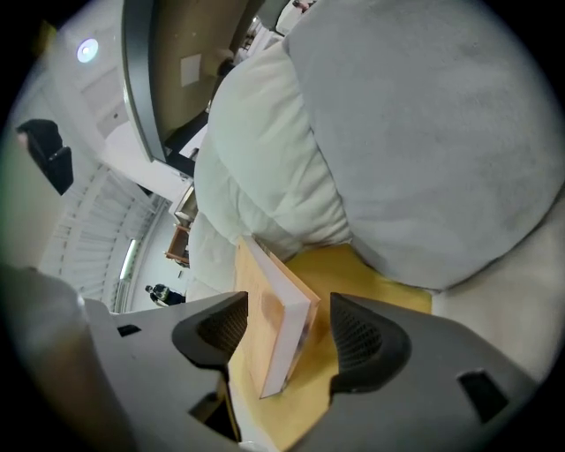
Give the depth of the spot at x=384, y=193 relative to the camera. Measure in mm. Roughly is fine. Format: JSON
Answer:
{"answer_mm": 89}
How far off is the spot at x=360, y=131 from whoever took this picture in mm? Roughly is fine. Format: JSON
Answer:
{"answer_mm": 80}
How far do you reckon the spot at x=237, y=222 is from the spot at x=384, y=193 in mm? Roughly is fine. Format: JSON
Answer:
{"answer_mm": 274}
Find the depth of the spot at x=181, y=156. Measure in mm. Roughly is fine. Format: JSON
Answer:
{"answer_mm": 389}
